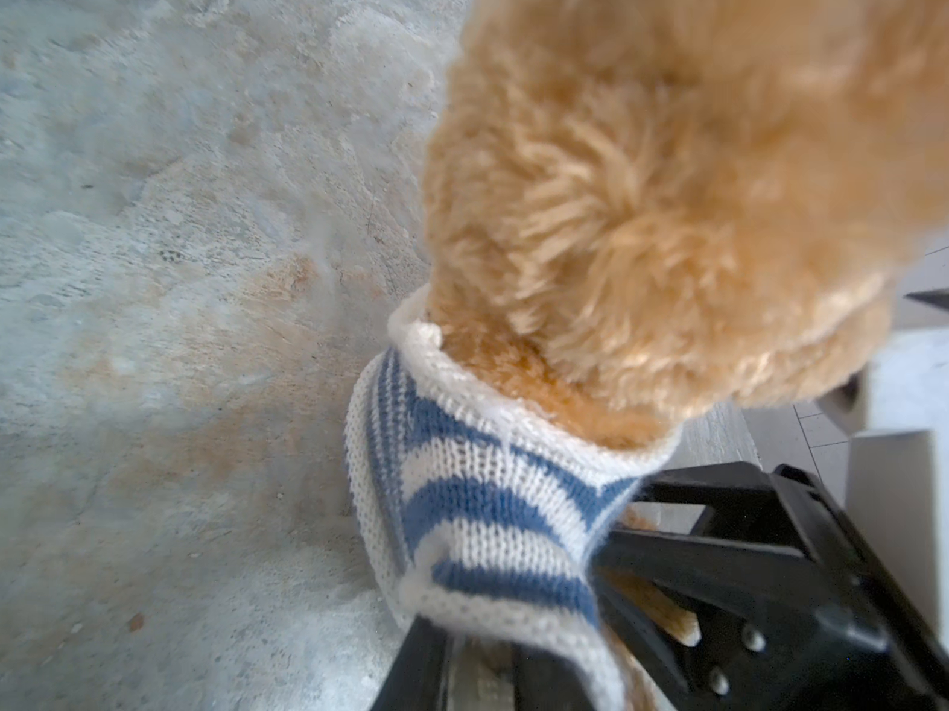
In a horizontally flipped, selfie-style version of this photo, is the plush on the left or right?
left
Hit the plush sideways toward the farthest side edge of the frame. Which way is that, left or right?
left
